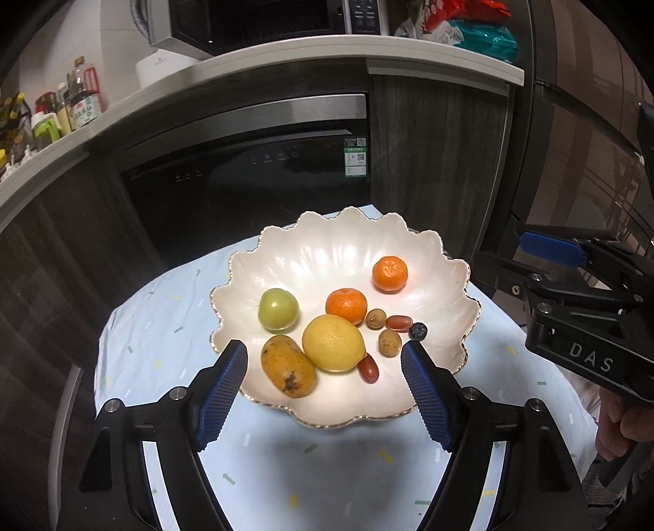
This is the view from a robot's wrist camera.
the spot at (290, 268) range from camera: 33.7cm.
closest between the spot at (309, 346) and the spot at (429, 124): The spot at (309, 346).
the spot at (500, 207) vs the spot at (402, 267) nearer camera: The spot at (402, 267).
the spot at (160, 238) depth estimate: 58.0cm.
